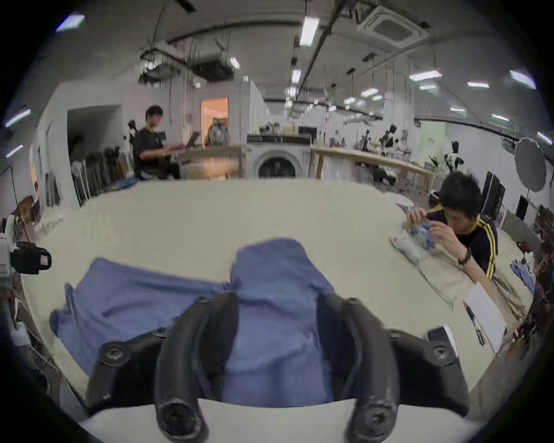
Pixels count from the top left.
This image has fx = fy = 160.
Estimate the camera's range to the spot at (265, 116).
Around 7.04 m.
Estimate the camera's range to the spot at (187, 218).
Around 0.53 m.
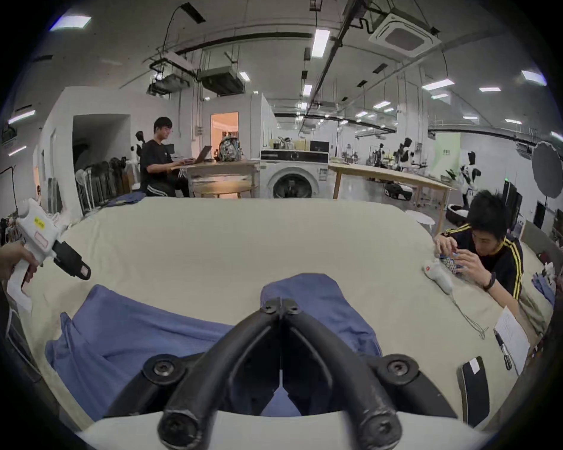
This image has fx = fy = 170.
Estimate the camera's range to the spot at (236, 259).
Around 0.44 m.
Estimate the camera's range to the spot at (334, 133).
Around 6.96 m.
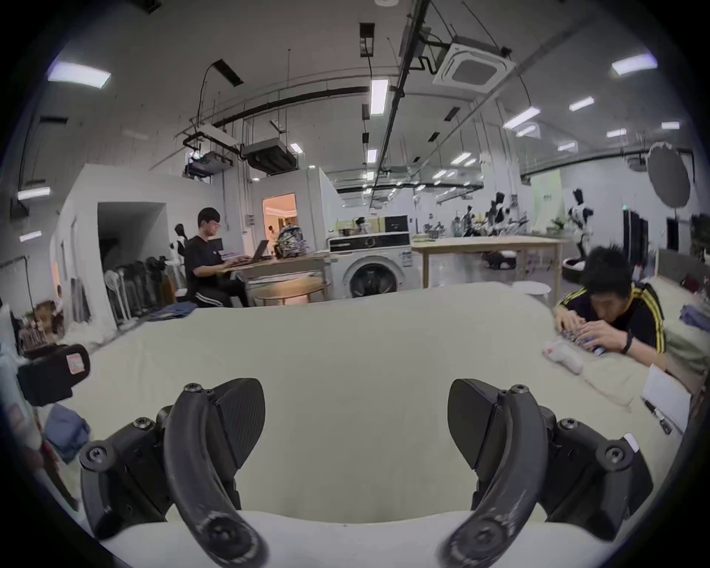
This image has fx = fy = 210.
Estimate the camera's range to the spot at (421, 199).
Around 7.62 m.
Estimate the camera's range to the spot at (447, 307).
Around 0.76 m.
